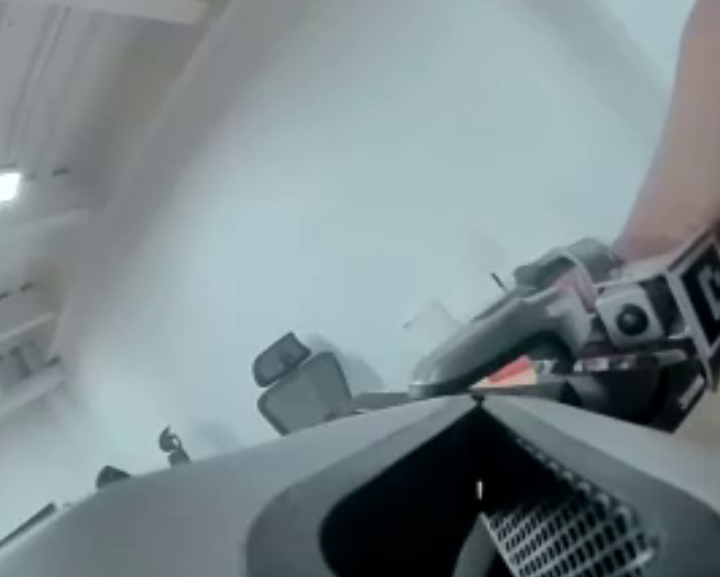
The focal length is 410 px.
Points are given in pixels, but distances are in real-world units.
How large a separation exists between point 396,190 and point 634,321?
63.33 inches

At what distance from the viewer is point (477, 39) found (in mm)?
1306

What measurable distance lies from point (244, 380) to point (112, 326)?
1.372 metres

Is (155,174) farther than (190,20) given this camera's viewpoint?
Yes

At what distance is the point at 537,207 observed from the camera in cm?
146.9

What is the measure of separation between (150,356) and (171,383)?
25.3 centimetres

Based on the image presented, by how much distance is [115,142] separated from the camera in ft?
7.755

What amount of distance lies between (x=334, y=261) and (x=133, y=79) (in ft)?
5.097

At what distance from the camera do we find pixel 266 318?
7.825ft

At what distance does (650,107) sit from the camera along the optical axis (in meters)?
1.110

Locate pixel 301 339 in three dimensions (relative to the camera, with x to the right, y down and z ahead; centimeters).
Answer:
(-31.7, 28.0, 232.9)

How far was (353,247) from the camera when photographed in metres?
1.938

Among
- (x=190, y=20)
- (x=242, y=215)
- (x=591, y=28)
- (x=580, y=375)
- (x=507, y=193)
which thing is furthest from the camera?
(x=242, y=215)

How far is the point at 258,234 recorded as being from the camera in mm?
2173

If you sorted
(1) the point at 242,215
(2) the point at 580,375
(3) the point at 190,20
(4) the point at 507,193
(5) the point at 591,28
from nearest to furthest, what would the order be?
(2) the point at 580,375 → (5) the point at 591,28 → (4) the point at 507,193 → (3) the point at 190,20 → (1) the point at 242,215

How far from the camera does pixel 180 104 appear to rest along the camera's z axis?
2104 mm

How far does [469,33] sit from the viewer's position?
131.1 centimetres

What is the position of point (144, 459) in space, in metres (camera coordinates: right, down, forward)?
(-2.144, 1.697, 4.026)

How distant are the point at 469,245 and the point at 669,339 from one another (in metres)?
1.553

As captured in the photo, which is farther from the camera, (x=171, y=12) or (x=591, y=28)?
(x=171, y=12)

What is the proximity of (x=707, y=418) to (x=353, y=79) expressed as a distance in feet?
5.514

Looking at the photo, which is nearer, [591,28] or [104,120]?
[591,28]

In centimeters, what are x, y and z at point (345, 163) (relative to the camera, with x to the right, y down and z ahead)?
(-8.0, -54.4, 178.3)
